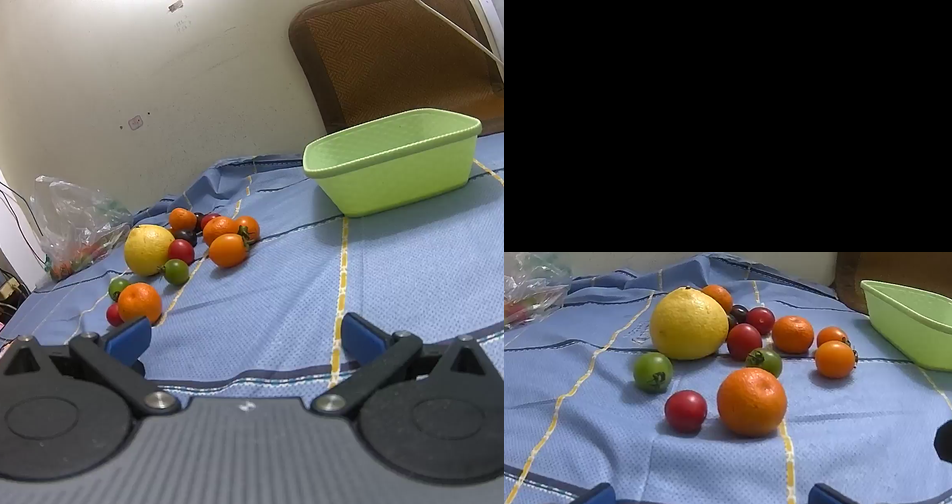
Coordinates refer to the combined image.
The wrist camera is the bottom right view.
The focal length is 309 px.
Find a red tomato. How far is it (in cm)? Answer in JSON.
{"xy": [686, 411], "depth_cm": 18.3}
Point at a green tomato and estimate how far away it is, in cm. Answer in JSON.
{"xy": [653, 372], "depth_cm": 21.1}
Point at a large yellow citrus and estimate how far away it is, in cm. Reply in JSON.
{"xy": [689, 324], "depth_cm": 23.2}
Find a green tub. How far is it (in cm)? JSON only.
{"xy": [936, 330], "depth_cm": 22.3}
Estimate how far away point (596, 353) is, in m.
0.266
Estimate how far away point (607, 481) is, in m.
0.160
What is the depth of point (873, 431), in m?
0.189
